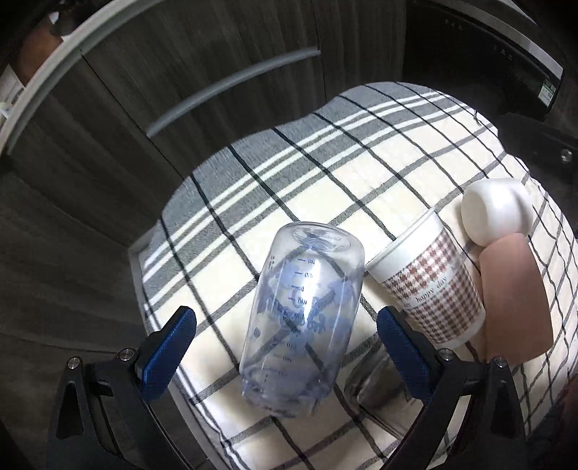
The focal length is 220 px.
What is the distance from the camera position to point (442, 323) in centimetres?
11.7

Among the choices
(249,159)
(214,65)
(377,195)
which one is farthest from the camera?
(214,65)

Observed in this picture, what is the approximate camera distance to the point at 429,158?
0.21m

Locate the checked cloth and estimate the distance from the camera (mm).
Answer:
(325, 174), 230 mm

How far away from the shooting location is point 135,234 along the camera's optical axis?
0.74 m

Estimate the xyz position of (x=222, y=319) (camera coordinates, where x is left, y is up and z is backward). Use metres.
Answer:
(0.059, -0.068, -0.192)

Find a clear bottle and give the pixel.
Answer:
[301, 318]

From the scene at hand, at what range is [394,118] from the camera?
0.24 m

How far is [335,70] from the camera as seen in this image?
1.940 feet

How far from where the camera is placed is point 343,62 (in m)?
0.57

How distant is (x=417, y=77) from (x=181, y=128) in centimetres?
92.4

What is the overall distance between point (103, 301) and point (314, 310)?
2.308 feet

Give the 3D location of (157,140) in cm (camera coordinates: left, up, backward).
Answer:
(37.7, 30.6, -51.6)

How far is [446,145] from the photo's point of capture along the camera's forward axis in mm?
216

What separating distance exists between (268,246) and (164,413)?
2.118 feet

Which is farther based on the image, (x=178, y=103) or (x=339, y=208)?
(x=178, y=103)

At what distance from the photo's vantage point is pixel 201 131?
57.4 centimetres

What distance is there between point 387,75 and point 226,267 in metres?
1.03

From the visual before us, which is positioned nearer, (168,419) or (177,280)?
(177,280)
